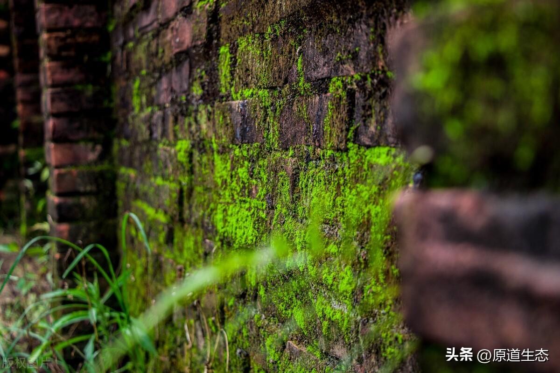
**Question:** Which is more close to camera, the brick at (x=339, y=53) or the red brick at (x=69, y=16)?
A) the red brick
B) the brick
**Answer:** B) the brick

**Question:** Identify the one closer to the camera: the spot at (x=533, y=158) or the spot at (x=66, y=209).
A) the spot at (x=66, y=209)
B) the spot at (x=533, y=158)
**Answer:** B) the spot at (x=533, y=158)

**Question:** Estimate depth: the spot at (x=479, y=63).
A) 140.5 inches
B) 53.1 inches
C) 86.4 inches
D) 32.7 inches
**Answer:** D) 32.7 inches

**Question:** Where along the depth axis is the spot at (x=414, y=302), counting from the camera?
A) 34.2 inches
B) 9.6 inches
C) 5.1 inches
D) 18.1 inches
**Answer:** A) 34.2 inches

**Question:** Can you estimate how far the red brick at (x=69, y=16) is from the spot at (x=66, y=209)?
A) 22.5 inches
B) 10.8 inches
C) 46.8 inches
D) 97.4 inches
**Answer:** A) 22.5 inches

